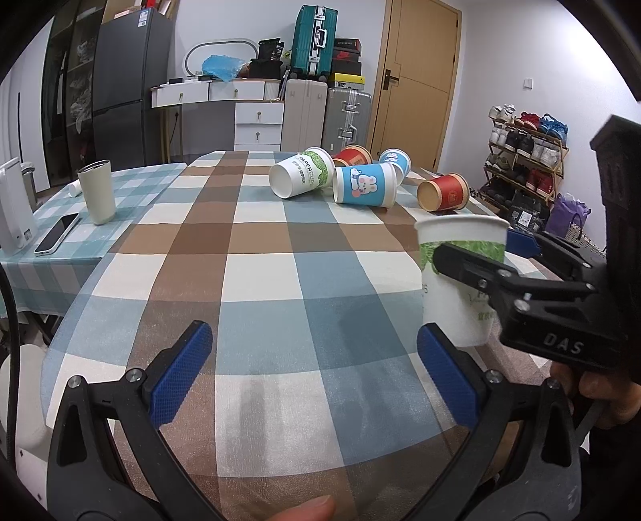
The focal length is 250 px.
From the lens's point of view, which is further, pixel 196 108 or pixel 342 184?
pixel 196 108

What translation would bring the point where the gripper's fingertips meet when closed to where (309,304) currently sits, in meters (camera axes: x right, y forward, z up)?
(-0.005, 0.083, -0.009)

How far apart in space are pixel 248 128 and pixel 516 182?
7.015 feet

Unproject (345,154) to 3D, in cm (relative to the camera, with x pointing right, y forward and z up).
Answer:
(6.2, 46.0, 19.9)

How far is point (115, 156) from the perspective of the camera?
1.523 m

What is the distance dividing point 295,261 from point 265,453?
0.192m

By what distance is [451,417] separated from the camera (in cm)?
12.7

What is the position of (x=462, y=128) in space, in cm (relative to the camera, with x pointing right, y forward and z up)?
(183.6, 235.9, 156.1)

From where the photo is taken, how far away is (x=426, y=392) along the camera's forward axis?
146 mm

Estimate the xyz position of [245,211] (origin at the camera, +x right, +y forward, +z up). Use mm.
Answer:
(-102, 352, 64)

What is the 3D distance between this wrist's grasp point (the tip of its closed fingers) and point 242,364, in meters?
0.071

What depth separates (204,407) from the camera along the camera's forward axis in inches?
4.89

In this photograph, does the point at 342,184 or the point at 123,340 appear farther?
the point at 342,184

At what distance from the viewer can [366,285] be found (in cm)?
24.2

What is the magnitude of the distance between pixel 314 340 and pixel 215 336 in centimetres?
7.8

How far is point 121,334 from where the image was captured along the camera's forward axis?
0.155 m

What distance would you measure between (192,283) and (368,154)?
1.365ft

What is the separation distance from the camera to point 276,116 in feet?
5.375

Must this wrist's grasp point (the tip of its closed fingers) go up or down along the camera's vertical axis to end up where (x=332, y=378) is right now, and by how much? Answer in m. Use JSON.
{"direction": "down", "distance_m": 0.051}

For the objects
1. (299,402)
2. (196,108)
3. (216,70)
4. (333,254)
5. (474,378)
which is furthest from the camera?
(196,108)

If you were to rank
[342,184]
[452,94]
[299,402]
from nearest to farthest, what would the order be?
1. [299,402]
2. [342,184]
3. [452,94]

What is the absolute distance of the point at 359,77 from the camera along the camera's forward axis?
1.657m

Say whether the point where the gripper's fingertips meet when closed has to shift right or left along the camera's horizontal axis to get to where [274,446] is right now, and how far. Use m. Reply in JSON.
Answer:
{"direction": "left", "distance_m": 0.023}

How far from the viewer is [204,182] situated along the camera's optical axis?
1.478ft

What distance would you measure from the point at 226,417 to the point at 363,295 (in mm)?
161

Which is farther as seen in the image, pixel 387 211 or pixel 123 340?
pixel 387 211

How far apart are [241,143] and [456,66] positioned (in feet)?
9.500
